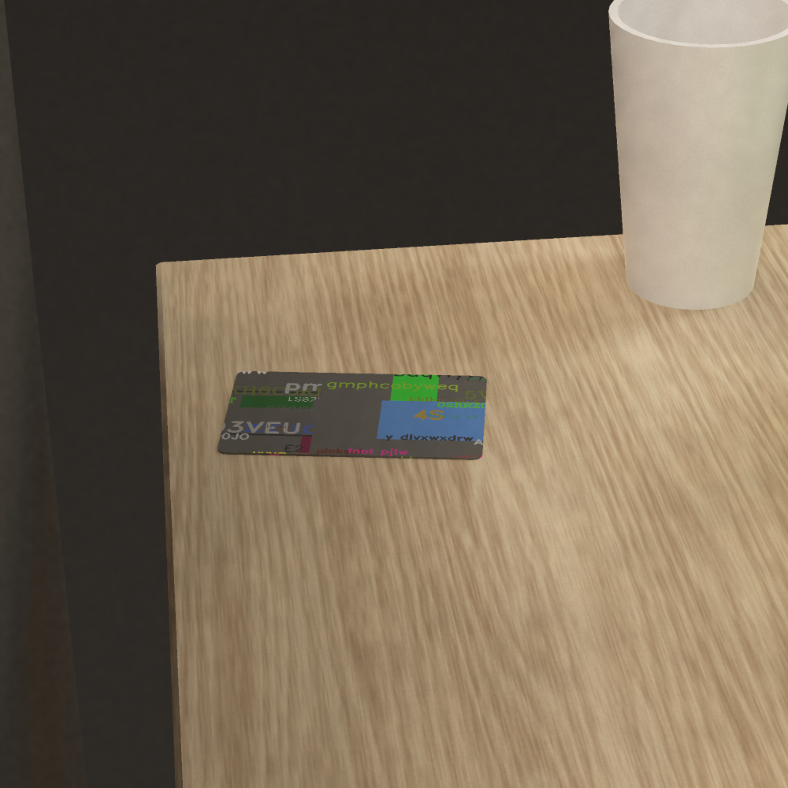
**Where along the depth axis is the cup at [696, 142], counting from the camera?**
The distance between the lens and the cup at [696, 142] is 75.8cm.

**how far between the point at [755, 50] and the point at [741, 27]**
The distance separating the point at [755, 50] and the point at [741, 27] is roughly 5.6cm.

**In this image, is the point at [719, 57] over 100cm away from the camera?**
No.

